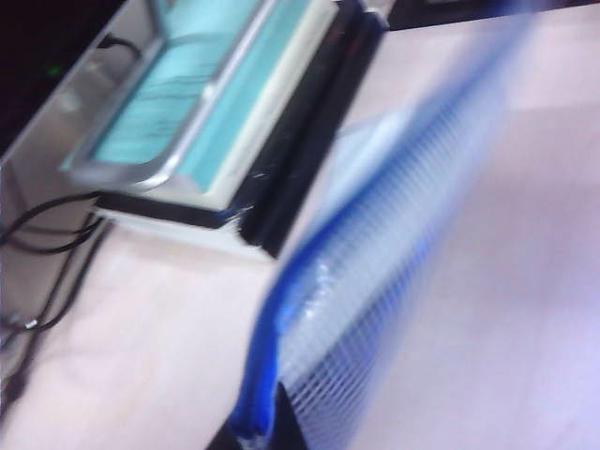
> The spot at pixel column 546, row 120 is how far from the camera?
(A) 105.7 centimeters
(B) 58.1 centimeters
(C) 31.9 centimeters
(C)
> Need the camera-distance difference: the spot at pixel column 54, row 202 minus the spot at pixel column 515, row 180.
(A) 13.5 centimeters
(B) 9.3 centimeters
(A)
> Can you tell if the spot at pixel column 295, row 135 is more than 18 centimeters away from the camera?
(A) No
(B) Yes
(B)
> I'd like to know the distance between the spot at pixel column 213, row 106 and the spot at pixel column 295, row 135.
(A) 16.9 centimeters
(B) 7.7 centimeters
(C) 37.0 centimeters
(B)
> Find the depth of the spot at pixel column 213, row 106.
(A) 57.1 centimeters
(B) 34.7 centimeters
(B)
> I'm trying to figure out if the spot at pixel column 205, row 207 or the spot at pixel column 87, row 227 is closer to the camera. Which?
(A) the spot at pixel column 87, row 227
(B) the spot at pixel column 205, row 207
(B)
